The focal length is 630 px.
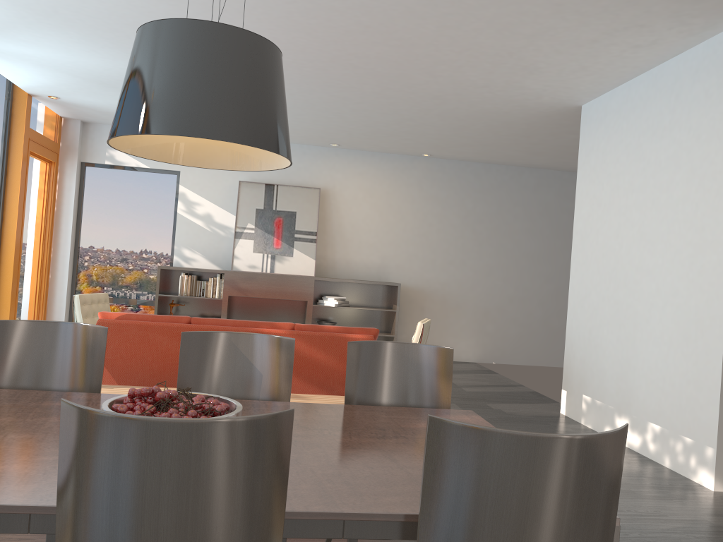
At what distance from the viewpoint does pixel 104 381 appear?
4534mm

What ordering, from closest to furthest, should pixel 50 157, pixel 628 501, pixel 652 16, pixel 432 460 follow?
1. pixel 432 460
2. pixel 628 501
3. pixel 652 16
4. pixel 50 157

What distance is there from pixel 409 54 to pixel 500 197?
4991 millimetres

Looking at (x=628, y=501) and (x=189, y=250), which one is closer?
(x=628, y=501)

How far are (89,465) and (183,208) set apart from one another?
8.40m

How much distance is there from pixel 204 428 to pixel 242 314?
25.1ft

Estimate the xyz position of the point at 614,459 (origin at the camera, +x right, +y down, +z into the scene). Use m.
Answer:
(0.55, 0.42, 1.36)

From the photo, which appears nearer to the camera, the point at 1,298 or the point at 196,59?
the point at 196,59

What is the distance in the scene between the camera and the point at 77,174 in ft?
29.4

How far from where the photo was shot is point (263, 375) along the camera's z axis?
2.72 meters

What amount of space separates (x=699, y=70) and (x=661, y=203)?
3.32 feet

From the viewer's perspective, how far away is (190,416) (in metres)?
1.86

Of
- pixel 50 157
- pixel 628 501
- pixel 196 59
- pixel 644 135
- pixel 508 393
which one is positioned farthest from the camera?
pixel 50 157

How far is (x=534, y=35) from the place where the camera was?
4.71 metres

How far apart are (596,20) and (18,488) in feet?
14.4

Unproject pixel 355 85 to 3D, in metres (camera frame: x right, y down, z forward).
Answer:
(-0.06, -1.81, 6.28)

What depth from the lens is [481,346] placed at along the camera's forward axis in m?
9.87

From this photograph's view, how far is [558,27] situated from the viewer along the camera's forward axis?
4526mm

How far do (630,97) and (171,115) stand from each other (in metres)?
4.90

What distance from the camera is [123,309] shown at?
30.2 ft

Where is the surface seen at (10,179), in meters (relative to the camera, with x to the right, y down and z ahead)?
(-4.24, -1.04, 7.57)

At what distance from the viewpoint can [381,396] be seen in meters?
2.80

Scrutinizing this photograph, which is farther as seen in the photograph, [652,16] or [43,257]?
[43,257]
